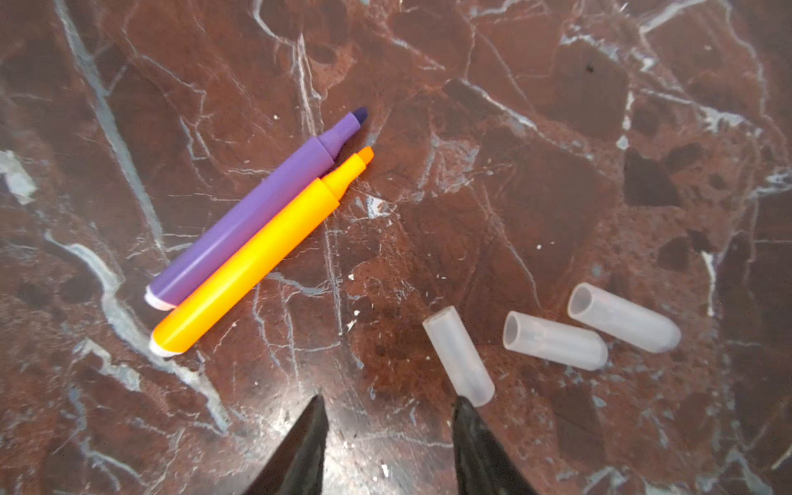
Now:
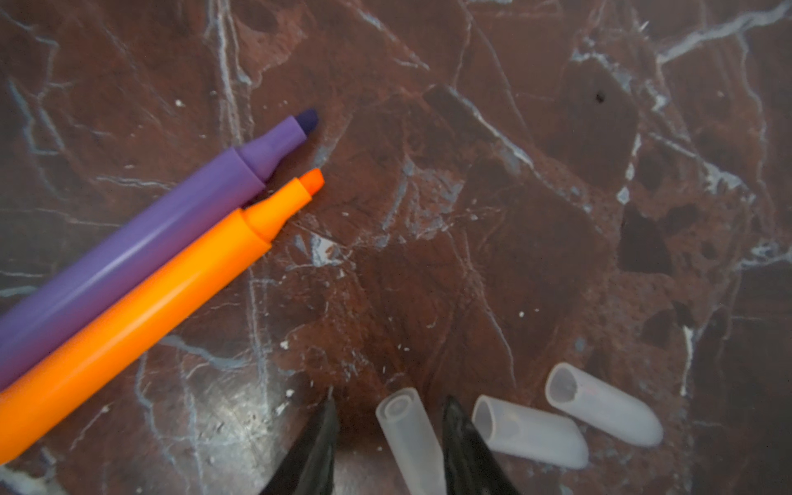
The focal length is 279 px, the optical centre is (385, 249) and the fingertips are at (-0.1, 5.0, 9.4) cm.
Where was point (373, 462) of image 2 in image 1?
[423, 368]
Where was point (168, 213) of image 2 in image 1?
[272, 185]
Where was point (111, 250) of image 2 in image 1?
[236, 215]
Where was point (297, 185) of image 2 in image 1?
[356, 158]
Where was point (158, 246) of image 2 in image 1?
[266, 208]
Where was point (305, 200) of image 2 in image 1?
[362, 169]
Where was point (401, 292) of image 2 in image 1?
[436, 234]
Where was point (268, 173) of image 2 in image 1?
[336, 153]
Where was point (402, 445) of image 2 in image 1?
[446, 349]
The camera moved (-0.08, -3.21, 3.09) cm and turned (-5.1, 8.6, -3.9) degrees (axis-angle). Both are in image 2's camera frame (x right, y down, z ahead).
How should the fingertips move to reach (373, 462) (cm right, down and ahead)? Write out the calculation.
In image 1: (423, 368)
Lens distortion: small
Without the rotation = (423, 368) rotated by (5.1, -8.6, 3.9) degrees = (373, 340)
Disparity in y = 340 - 462 = -122 px
Pixels from centre = 340 - 249 = 91 px
Depth = (focal length × move down - pixels from centre × move ahead) / disparity = (279 × (-3.21) - 91 × 3.09) / (-122) = (-895.59 - 281.19) / (-122) = -1176.78 / (-122) = 9.6 cm
Right of the camera ≈ -0.4 cm
Down from the camera ≈ 6.9 cm
From the fingertips = (right, down, depth) - fingertips = (-0.4, 6.9, 9.6) - (-0.1, 5.0, 9.4) = (-0.3, 1.9, 0.2) cm
If I closed now, would that point be between the fingertips? maybe
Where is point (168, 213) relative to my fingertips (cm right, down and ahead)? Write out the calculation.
In image 1: (272, 185)
Lens distortion: small
Without the rotation = (272, 185) rotated by (5.1, -8.6, 3.9) degrees = (222, 142)
Disparity in y = 142 - 213 = -71 px
Pixels from centre = 142 - 249 = -107 px
Depth = (focal length × move down - pixels from centre × move ahead) / disparity = (279 × (-3.21) - (-107) × 3.09) / (-71) = (-895.59 - (-330.63)) / (-71) = -564.96 / (-71) = 8.0 cm
Right of the camera = (x - centre x) × depth / focal length = (168 - 385) × 8.0 / 279 = -6.2 cm
Down from the camera = (y - centre y) × depth / focal length = (213 - 249) × 8.0 / 279 = -1.0 cm
From the fingertips = (right, down, depth) - fingertips = (-6.2, -1.0, 8.0) - (-0.1, 5.0, 9.4) = (-6.1, -6.0, -1.4) cm
If I closed now, would that point be between the fingertips? no
